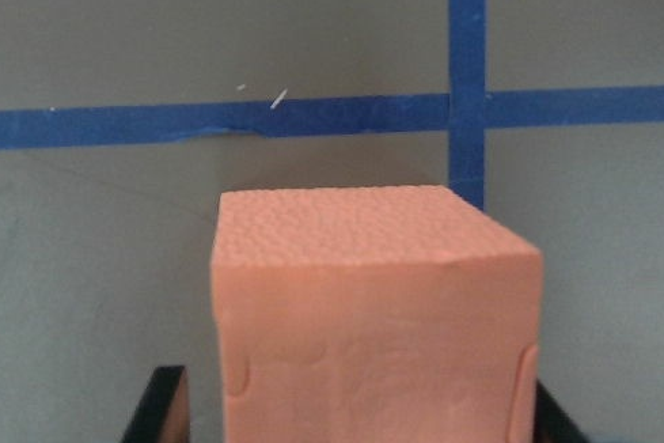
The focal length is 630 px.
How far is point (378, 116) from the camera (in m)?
0.163
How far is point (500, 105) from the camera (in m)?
0.165
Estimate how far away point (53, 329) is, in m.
0.167
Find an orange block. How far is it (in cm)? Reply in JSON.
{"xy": [376, 339], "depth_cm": 11.0}
